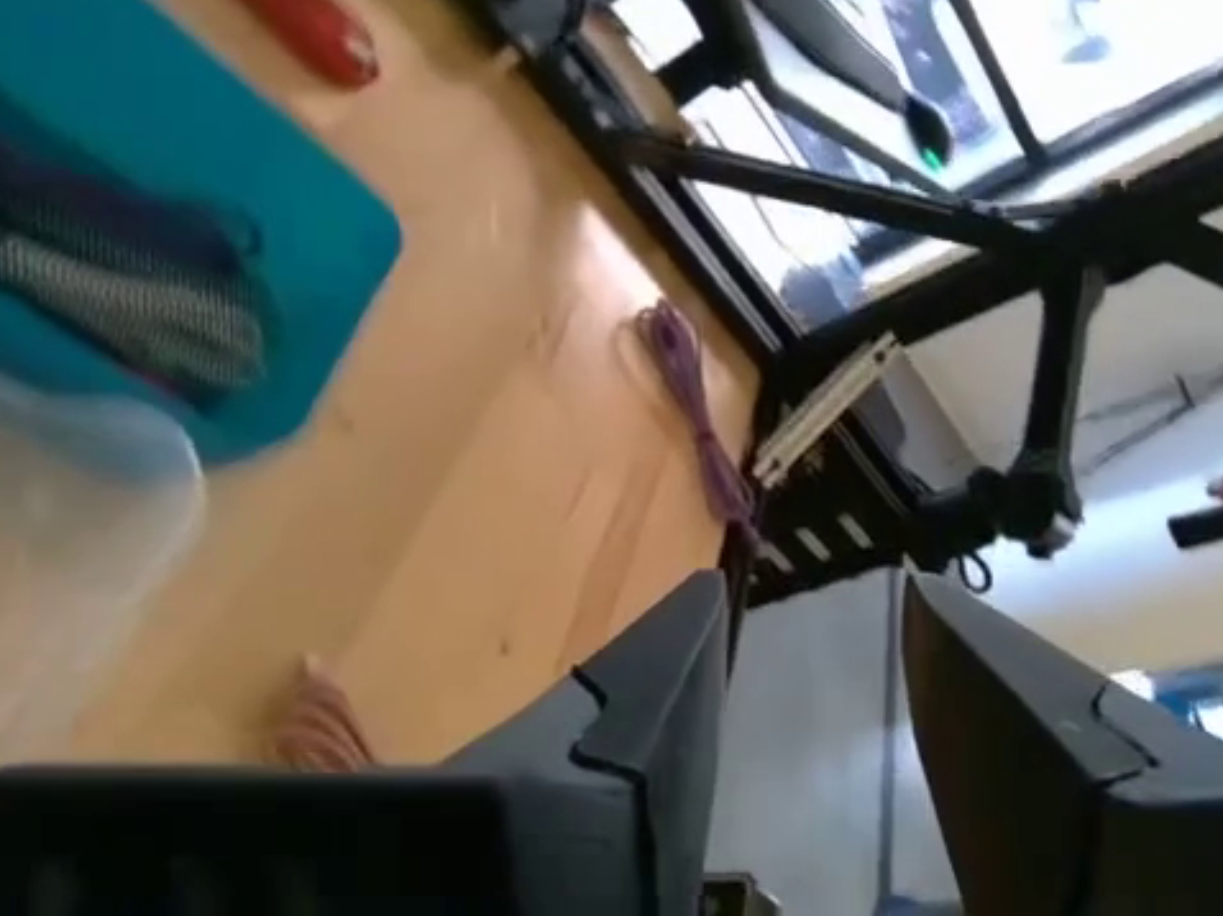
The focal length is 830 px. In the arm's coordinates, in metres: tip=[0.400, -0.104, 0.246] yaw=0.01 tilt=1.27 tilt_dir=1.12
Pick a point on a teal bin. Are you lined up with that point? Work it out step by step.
Teal bin: at (70, 72)
Spot straight below the gripper: (21, 865)
Offset right in the image: about -0.107 m (measured parallel to the ground, though from here the point appears right of the landing spot)
Offset up in the image: about 0.231 m
Image right, in the arm's axes = (cos(yaw), sin(yaw)) = (cos(0.01), sin(0.01)) = (1.000, 0.010)
Image up, in the arm's axes = (-sin(yaw), cos(yaw)) = (-0.010, 1.000)
Move = offset right * image right + offset up * image up = -0.107 * (1.000, 0.010) + 0.231 * (-0.010, 1.000) = (-0.109, 0.230) m
Target = tip + move = (0.400, -0.104) + (-0.109, 0.230) = (0.291, 0.126) m
Length of the move = sqrt((-0.109)^2 + 0.230^2) = 0.255 m
Lined up (within 0.02 m)? 0.255 >= 0.02, so no
